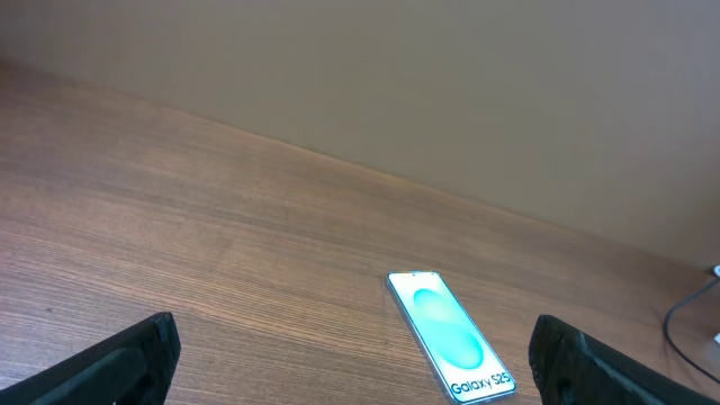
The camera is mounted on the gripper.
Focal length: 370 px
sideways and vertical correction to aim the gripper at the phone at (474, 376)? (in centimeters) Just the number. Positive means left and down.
(-9.8, 19.8)
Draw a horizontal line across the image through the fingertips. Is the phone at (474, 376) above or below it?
below
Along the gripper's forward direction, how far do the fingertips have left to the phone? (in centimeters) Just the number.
14.4
